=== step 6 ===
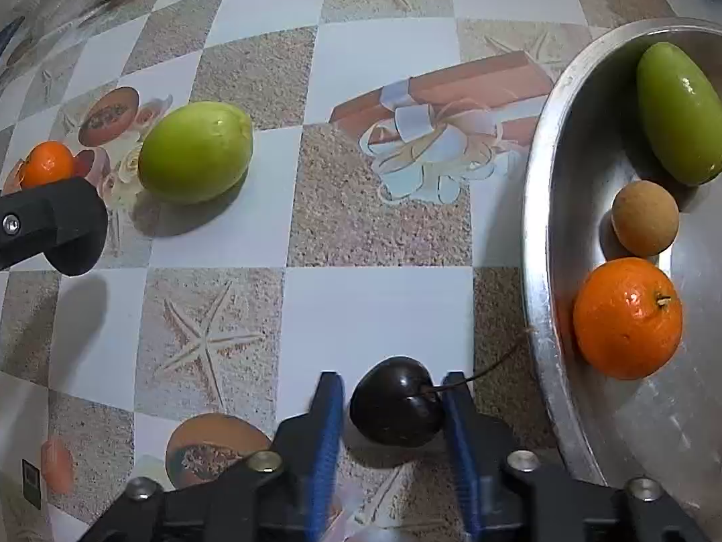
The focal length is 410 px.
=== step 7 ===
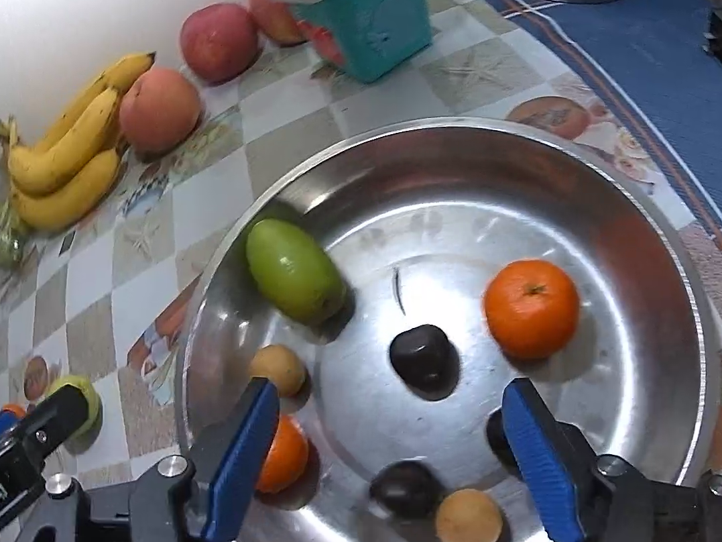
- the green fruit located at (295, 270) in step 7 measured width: 0.036 metres
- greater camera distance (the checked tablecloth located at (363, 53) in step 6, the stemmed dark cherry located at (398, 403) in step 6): the checked tablecloth
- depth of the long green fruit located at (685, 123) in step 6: 0.110 metres
